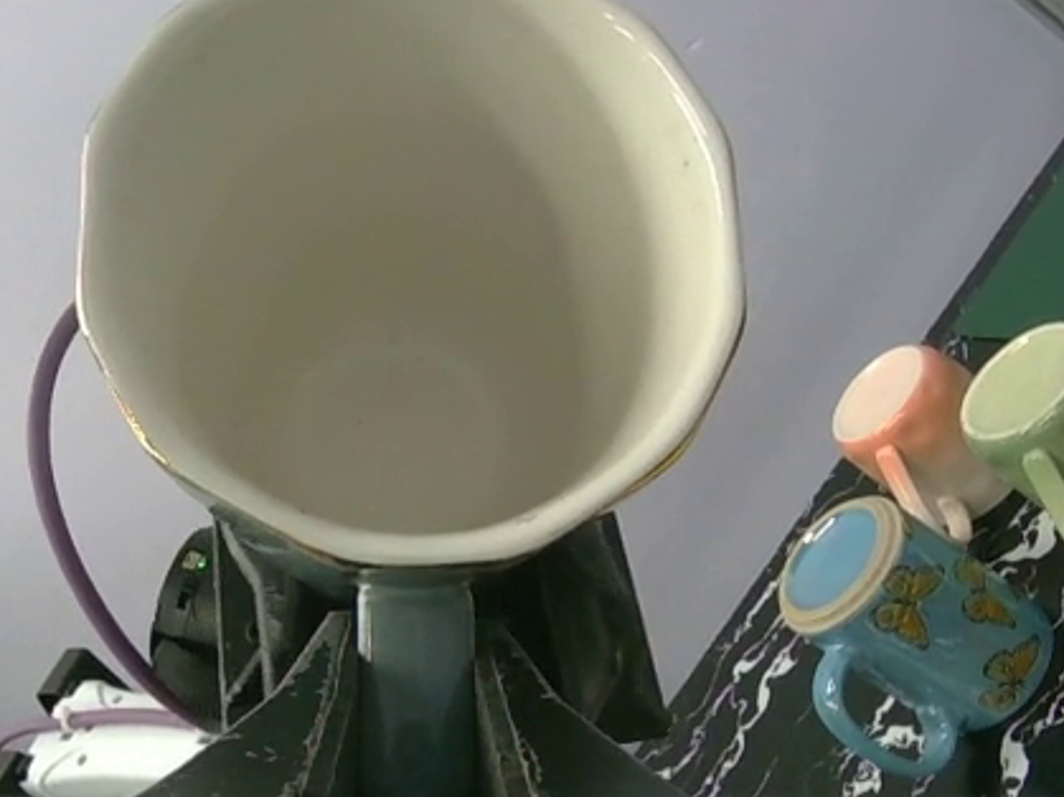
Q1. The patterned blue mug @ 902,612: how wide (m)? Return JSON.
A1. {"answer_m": 0.133}

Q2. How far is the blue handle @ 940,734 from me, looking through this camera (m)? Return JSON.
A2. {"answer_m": 0.519}

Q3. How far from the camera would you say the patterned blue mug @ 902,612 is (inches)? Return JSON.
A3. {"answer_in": 19.3}

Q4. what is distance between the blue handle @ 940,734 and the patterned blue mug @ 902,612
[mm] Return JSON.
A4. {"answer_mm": 81}

